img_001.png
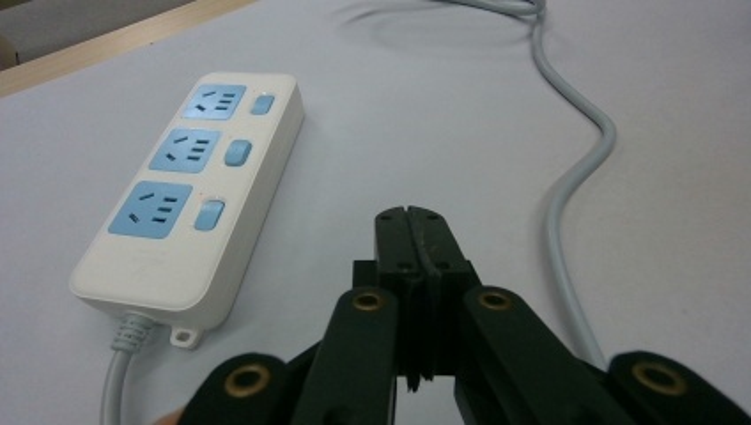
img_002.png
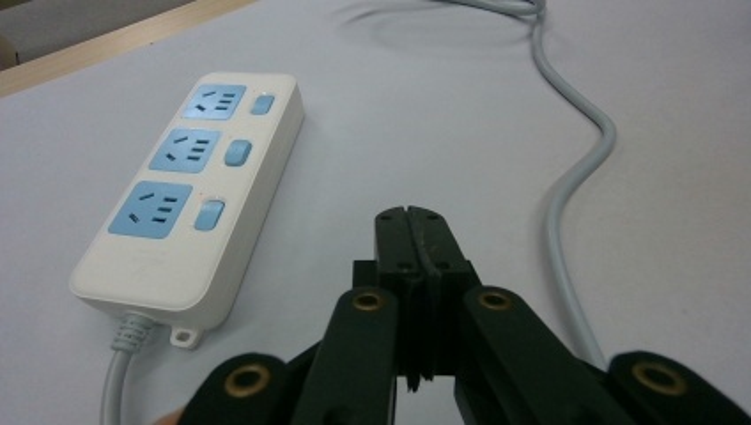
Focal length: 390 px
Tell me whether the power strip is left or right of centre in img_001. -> left
